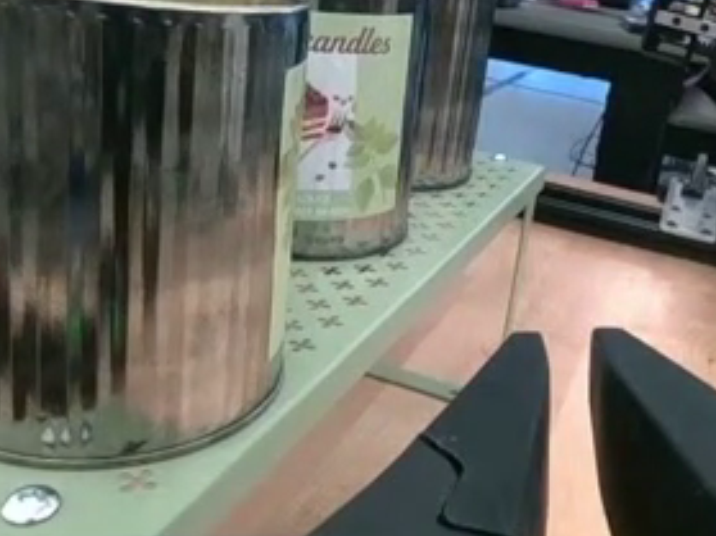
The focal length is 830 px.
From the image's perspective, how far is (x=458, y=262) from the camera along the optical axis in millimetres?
302

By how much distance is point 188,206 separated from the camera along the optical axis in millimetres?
159

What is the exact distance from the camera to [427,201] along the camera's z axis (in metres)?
0.342

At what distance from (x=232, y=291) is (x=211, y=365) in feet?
0.052

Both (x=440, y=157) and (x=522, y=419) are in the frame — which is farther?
(x=440, y=157)

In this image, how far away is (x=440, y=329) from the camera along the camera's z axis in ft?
1.774

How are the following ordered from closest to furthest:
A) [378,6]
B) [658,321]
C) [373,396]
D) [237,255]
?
[237,255]
[378,6]
[373,396]
[658,321]

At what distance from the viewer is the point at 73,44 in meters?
0.141

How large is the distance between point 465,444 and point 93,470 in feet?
0.392

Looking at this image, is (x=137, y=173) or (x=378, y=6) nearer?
(x=137, y=173)

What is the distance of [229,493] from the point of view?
0.593ft

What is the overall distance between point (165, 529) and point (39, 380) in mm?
36

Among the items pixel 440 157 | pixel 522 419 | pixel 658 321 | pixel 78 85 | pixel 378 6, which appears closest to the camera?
pixel 522 419

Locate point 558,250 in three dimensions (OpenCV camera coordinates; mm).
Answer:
(170, -15, 687)

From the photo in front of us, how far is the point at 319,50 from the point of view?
246mm

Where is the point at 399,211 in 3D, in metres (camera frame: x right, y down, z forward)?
(0.015, -0.020, 0.291)

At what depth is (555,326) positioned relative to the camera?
0.558 m

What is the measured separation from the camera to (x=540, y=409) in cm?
8.1

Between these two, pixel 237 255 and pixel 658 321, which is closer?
pixel 237 255

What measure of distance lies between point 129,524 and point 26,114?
76mm

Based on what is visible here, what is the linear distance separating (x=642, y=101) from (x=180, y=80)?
3.170ft

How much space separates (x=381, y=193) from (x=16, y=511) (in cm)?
15.1

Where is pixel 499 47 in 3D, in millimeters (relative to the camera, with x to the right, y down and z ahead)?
(187, -291, 1066)
